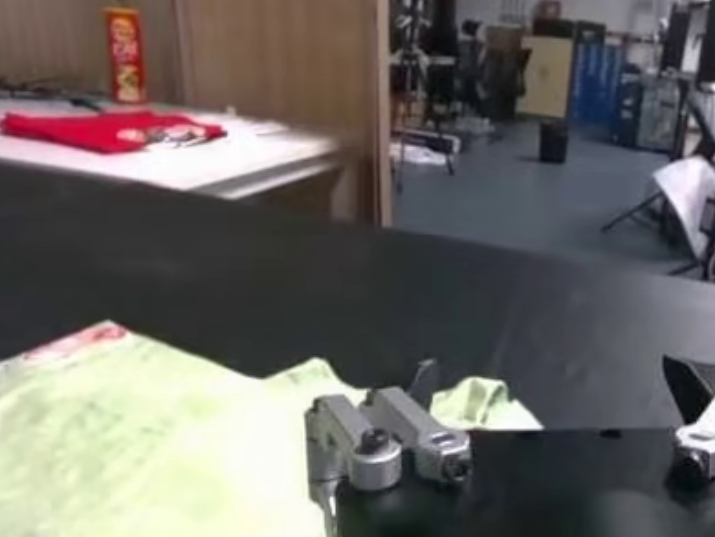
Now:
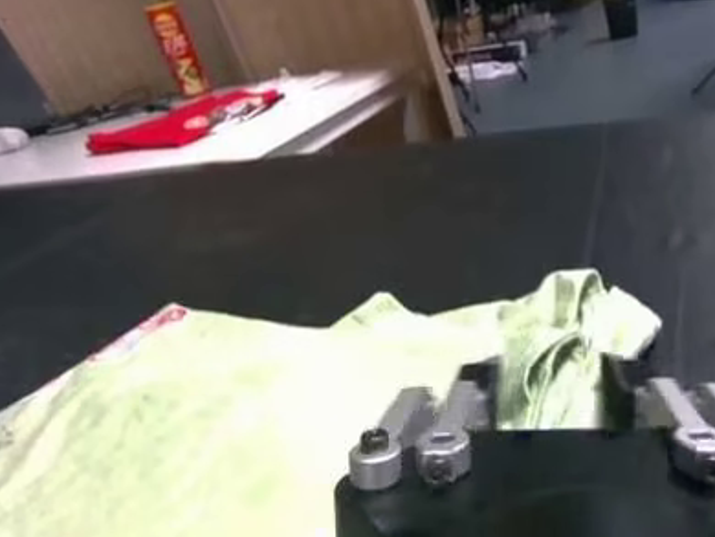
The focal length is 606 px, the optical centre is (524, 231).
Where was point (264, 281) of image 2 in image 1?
[190, 318]
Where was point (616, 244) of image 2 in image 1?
[521, 364]
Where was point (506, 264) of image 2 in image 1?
[424, 359]
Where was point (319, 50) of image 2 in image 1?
[270, 96]
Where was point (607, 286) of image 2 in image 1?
[510, 399]
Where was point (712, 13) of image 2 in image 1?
[632, 164]
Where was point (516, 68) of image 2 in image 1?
[445, 161]
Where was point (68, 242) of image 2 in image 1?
out of view
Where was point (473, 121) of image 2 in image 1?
[391, 199]
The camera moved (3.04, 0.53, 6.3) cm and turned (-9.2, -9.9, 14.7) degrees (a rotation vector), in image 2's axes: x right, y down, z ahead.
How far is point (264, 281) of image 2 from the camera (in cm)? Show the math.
Match in image 1: (190, 318)
Lens distortion: small
Corrected for the turn = (190, 318) rotated by (9.2, 9.9, -14.7) degrees = (337, 280)
Disparity in x = 337 − 264 = 73 px
Pixels from centre = 337 − 524 = -187 px
Depth = (focal length × move right − pixels from centre × move ahead) / disparity = (606 × 3.04 − (-187) × 6.3) / 73 = (1842.24 − (-1178.1)) / 73 = 3020.34 / 73 = 41.4 cm
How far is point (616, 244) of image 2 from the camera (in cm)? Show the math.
Match in image 1: (521, 364)
Lens distortion: small
Corrected for the turn = (521, 364) rotated by (9.2, 9.9, -14.7) degrees = (646, 250)
Disparity in x = 646 − 616 = 30 px
Pixels from centre = 646 − 524 = 122 px
Depth = (focal length × move right − pixels from centre × move ahead) / disparity = (606 × 3.04 − 122 × 6.3) / 30 = (1842.24 − 768.6) / 30 = 1073.64 / 30 = 35.8 cm
